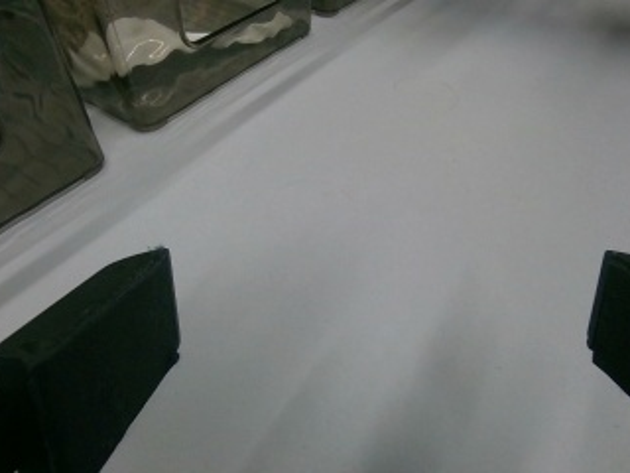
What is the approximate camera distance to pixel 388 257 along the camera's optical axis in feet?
0.587

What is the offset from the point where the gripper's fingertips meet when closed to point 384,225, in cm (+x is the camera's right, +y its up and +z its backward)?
(1.4, 1.2, -7.8)

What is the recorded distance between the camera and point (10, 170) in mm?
170

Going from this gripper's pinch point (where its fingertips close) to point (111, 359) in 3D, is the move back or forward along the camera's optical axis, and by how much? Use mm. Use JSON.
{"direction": "back", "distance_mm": 42}

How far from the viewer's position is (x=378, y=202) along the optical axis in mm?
199

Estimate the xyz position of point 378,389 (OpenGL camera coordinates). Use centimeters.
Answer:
(2.2, -5.2, -14.3)

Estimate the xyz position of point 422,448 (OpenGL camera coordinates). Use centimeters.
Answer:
(3.4, -6.7, -13.2)

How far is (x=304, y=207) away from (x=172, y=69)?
0.316 ft

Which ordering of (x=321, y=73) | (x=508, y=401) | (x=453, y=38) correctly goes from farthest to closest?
1. (x=453, y=38)
2. (x=321, y=73)
3. (x=508, y=401)

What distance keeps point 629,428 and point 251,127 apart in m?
0.209

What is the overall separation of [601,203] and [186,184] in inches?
8.04

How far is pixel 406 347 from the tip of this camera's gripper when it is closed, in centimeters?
5.4

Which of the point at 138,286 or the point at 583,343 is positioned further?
the point at 583,343

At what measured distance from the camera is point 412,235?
0.187 metres

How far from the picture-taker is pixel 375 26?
0.315m

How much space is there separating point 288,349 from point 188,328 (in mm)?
37

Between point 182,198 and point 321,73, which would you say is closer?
point 182,198

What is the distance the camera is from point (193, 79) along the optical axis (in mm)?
227

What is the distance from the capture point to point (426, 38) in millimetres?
309

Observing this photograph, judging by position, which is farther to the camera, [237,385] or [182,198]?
[182,198]

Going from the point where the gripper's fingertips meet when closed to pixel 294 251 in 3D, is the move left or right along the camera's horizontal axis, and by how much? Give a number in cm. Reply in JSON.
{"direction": "left", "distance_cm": 2.6}

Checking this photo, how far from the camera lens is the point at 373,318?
160mm

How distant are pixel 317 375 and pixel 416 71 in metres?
0.214

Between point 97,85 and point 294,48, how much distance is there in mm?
130

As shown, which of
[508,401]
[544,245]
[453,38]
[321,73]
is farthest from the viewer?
[453,38]

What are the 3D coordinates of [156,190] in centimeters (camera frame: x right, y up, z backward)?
(-7.1, 2.1, -19.8)

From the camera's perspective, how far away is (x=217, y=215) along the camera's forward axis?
0.190 metres
